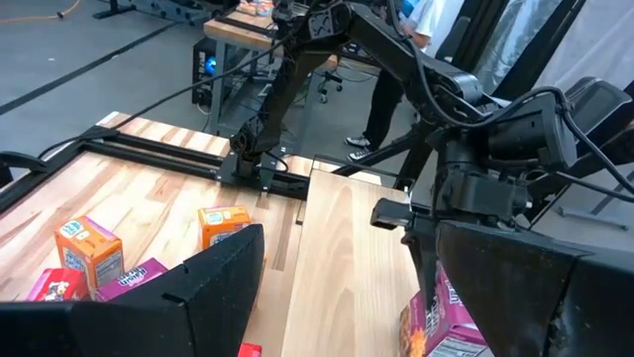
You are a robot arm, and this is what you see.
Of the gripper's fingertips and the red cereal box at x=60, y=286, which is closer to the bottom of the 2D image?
The red cereal box at x=60, y=286.
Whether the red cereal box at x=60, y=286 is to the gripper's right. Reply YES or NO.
NO.
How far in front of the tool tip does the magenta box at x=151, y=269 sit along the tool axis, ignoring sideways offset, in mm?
About 242 millimeters.
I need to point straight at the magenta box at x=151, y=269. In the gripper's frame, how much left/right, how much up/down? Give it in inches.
8.8 inches to the left / 7.3 inches down.
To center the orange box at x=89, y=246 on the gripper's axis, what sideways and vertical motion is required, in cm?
30.4 centimeters to the left / 16.0 centimeters down.
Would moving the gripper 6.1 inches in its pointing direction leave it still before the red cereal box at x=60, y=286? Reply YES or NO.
YES.
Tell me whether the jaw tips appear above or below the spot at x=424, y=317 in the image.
Above.
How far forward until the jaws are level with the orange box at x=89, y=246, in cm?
About 25.4 centimeters.
